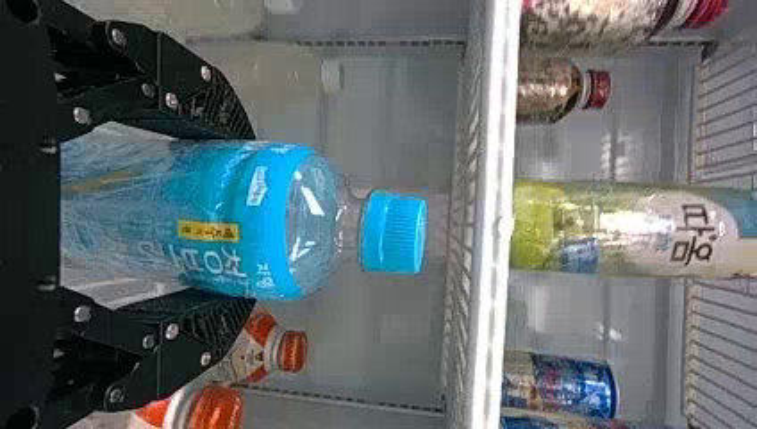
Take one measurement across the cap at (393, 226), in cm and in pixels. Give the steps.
Real span: about 3.2 cm
Edges: (393, 193), (393, 272)
Apparent span = 272 - 193 = 79 px
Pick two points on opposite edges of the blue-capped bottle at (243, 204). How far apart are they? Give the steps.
Real span: about 6.1 cm
Edges: (242, 295), (245, 141)
Apparent span = sqrt((245 - 242)^2 + (295 - 141)^2) = 154 px
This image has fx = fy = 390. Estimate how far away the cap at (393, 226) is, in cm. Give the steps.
Depth = focal length * real span / apparent span = 390 * 3.2 / 79 = 15.8 cm
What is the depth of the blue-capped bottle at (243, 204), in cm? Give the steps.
Depth = focal length * real span / apparent span = 390 * 6.1 / 154 = 15.4 cm
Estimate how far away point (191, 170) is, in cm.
15.1
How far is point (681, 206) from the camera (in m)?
0.21
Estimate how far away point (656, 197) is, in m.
0.21
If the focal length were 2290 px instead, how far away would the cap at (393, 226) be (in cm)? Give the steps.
Depth = focal length * real span / apparent span = 2290 * 3.2 / 79 = 92.8 cm
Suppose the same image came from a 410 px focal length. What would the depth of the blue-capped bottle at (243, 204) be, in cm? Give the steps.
Depth = focal length * real span / apparent span = 410 * 6.1 / 154 = 16.2 cm
